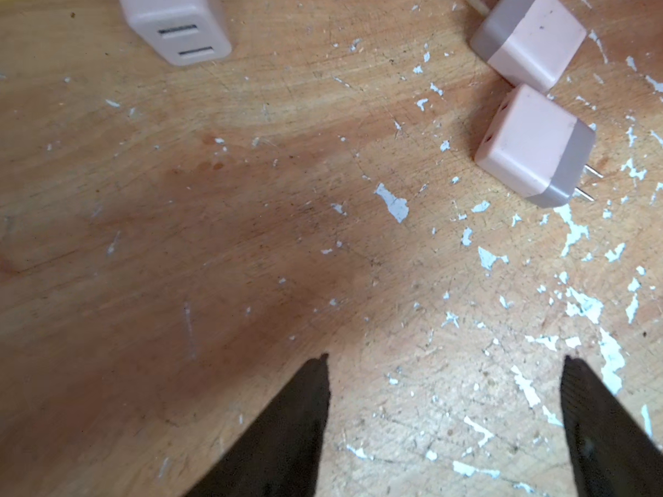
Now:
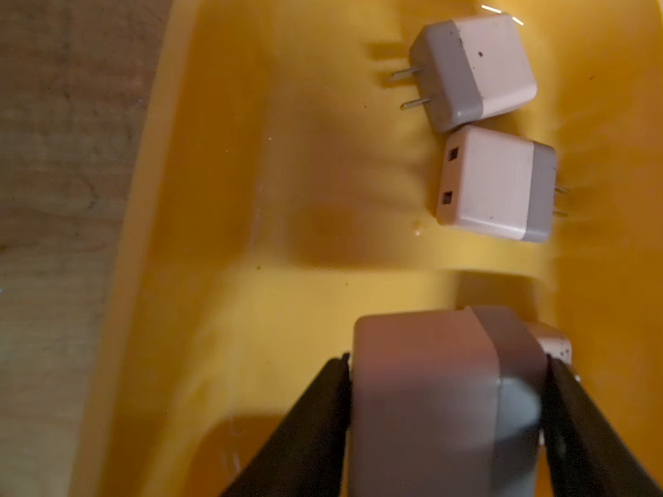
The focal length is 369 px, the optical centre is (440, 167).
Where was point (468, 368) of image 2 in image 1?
moved
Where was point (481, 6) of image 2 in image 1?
out of view
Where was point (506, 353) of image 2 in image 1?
moved
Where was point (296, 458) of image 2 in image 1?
on the gripper
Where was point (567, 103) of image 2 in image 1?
out of view
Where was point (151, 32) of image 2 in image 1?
out of view
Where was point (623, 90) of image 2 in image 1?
out of view
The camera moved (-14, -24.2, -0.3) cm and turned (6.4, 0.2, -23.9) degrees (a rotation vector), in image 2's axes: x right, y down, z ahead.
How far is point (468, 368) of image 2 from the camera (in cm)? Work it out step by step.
Same point in image 1: it moved, so can't triangulate
Depth by eye: about 7.5 cm
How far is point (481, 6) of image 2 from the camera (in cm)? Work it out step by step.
Same point in image 1: out of view, so can't triangulate
Depth by eye: about 18.3 cm
